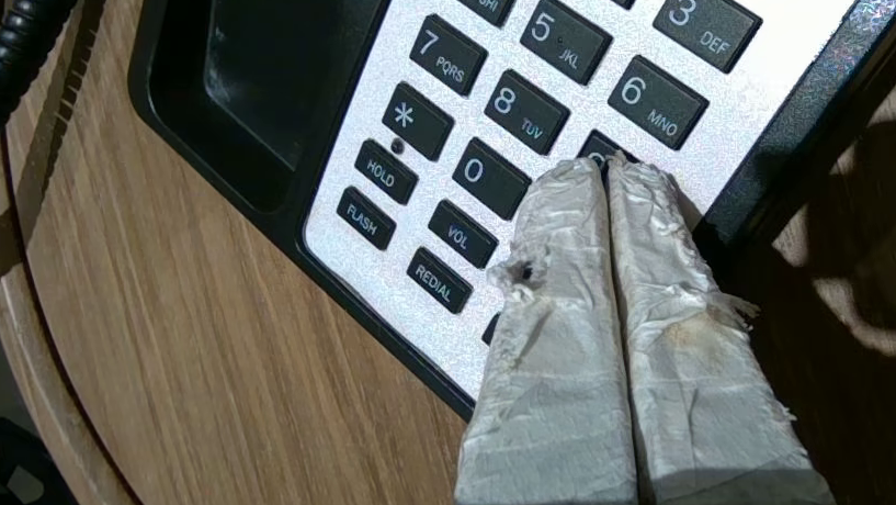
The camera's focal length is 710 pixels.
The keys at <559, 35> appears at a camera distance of 120 mm.
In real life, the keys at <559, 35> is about 14 mm long.
